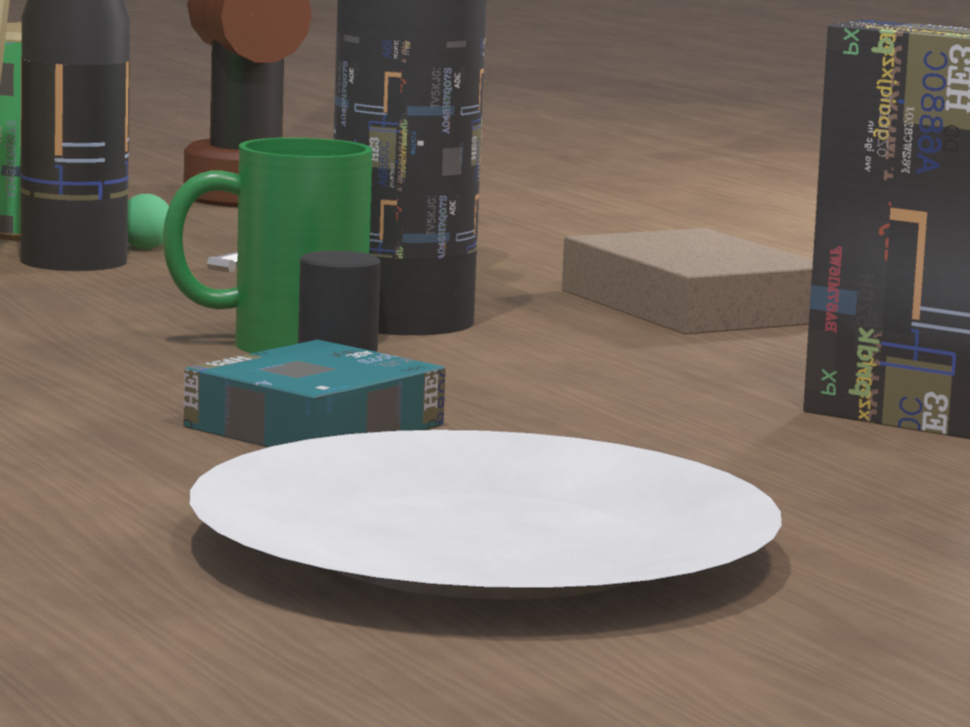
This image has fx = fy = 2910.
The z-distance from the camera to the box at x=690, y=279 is 1.51 m.
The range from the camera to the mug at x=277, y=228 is 1.41 m.
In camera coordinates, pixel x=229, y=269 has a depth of 1.63 m.
